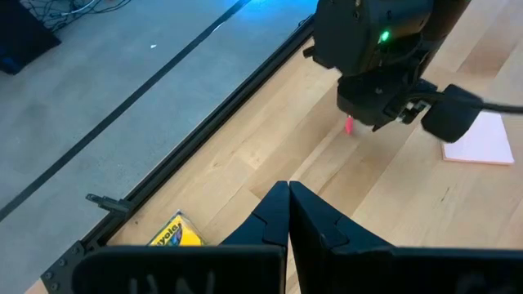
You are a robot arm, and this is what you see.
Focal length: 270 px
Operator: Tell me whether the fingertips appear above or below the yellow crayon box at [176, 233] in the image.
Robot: Above.
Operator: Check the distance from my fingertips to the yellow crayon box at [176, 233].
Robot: Approximately 27.1 cm.
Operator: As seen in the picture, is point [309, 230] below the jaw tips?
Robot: Yes.
